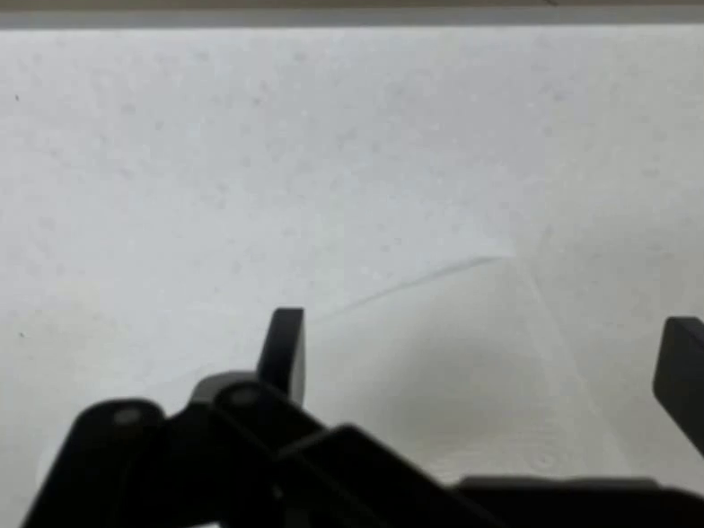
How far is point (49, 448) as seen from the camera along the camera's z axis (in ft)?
1.085

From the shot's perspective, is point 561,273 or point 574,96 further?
point 561,273

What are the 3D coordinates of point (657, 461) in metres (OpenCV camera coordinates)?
(0.152, 0.098, 0.325)

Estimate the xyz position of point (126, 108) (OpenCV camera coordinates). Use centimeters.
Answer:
(-8.3, -5.7, 24.4)

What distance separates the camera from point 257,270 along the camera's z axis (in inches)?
10.87

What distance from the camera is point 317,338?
29.2 centimetres

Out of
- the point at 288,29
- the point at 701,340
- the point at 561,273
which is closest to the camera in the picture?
the point at 701,340

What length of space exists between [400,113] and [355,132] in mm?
18

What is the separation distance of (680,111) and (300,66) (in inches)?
5.43

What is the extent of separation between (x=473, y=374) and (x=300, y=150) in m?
0.130

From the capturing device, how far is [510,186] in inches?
10.00

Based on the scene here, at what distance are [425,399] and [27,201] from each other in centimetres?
19.1

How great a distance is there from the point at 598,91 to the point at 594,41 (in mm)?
18

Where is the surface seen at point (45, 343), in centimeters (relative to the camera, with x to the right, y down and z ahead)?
(-13.8, 3.6, 30.0)

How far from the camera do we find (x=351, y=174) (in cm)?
25.4

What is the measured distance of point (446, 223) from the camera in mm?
263

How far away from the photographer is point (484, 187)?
25.5cm

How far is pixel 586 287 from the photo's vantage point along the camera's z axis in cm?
27.5

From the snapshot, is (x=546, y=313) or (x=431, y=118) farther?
(x=546, y=313)

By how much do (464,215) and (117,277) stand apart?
0.483 ft

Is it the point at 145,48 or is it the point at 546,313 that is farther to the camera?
the point at 546,313

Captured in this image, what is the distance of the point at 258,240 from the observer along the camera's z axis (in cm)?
26.9

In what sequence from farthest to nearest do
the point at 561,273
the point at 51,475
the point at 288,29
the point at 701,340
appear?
the point at 561,273
the point at 288,29
the point at 701,340
the point at 51,475
